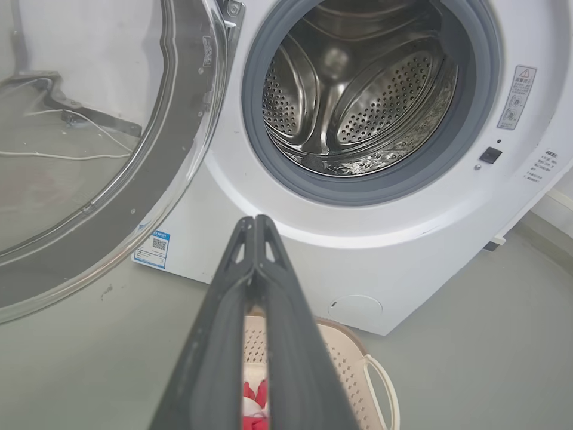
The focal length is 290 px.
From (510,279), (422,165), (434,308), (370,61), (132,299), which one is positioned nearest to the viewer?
(422,165)

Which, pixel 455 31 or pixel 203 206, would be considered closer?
pixel 455 31

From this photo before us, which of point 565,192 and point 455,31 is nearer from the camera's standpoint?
point 455,31

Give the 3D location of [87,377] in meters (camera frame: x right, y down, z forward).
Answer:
(-0.330, 0.271, 0.454)

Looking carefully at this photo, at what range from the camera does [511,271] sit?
1.22 meters

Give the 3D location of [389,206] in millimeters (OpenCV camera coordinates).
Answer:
(173, -14, 512)

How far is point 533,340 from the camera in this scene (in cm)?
93.4

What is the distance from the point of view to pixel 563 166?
0.43 metres

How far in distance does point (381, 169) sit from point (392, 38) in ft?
1.28

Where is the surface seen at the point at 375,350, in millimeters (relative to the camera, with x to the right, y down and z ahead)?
(206, 318, 708)

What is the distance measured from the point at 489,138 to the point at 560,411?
79.7 centimetres

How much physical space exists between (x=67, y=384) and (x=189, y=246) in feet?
0.98

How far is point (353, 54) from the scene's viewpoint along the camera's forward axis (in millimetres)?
716

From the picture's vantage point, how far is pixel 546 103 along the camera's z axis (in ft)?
1.29

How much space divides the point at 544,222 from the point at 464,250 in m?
1.47

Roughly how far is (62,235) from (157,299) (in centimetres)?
38.9

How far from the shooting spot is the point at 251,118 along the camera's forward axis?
0.43m

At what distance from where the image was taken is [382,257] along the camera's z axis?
558 millimetres

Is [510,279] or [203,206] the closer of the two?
[203,206]

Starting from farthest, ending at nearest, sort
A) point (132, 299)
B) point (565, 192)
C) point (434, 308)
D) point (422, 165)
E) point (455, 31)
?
point (565, 192), point (434, 308), point (132, 299), point (422, 165), point (455, 31)

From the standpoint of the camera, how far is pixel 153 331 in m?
0.55

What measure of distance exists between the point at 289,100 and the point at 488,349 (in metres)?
0.88

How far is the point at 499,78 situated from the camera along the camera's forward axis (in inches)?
15.25
